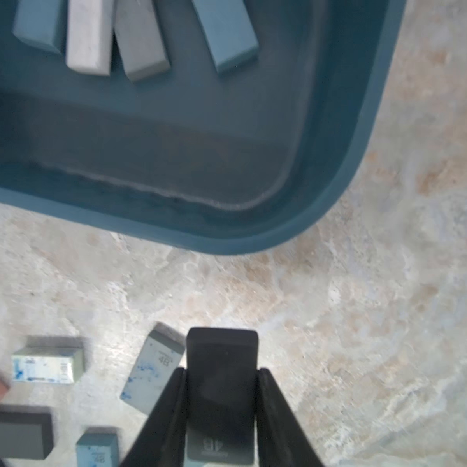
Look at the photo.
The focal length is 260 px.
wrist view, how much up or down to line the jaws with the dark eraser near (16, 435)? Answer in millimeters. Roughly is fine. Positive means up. -102
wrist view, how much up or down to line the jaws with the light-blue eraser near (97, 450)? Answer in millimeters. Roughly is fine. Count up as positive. -105
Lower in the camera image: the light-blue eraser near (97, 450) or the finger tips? the light-blue eraser near (97, 450)
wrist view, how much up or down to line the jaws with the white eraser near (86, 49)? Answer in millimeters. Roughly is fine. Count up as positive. 108
